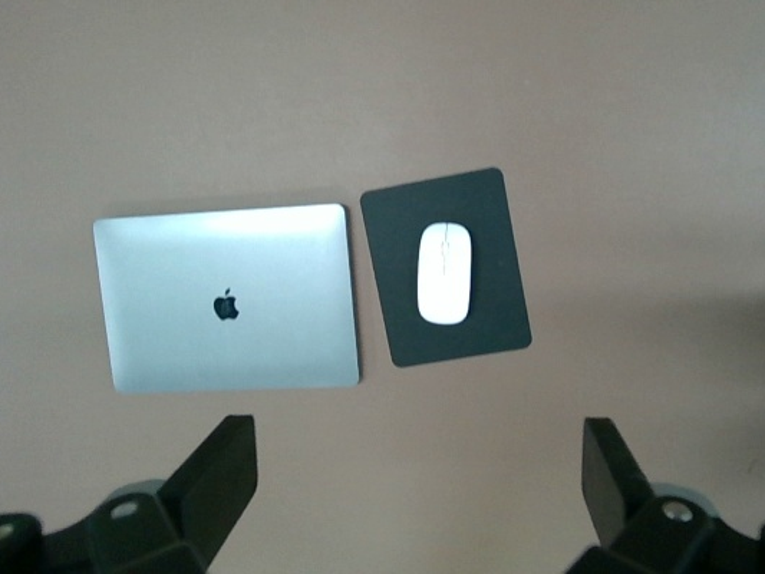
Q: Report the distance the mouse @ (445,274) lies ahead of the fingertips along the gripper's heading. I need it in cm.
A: 44.9
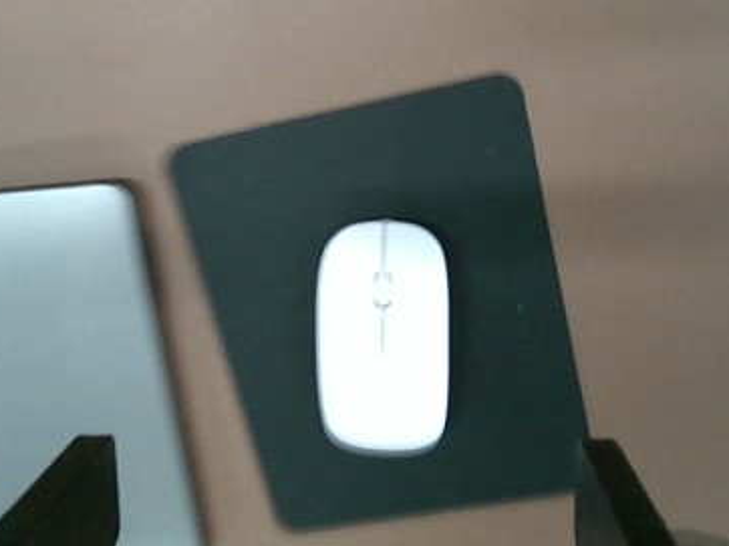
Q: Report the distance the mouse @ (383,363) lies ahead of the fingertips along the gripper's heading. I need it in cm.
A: 17.9
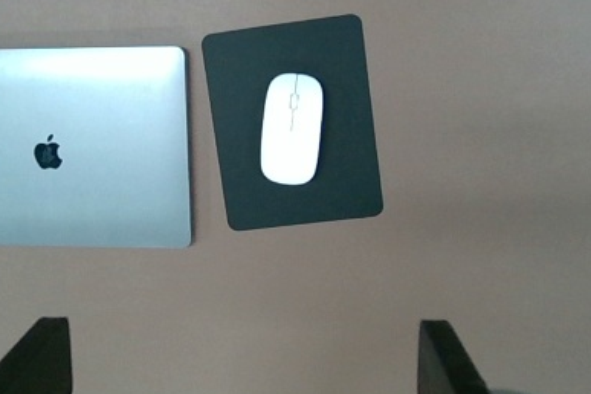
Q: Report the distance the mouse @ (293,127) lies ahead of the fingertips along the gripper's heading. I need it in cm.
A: 42.9
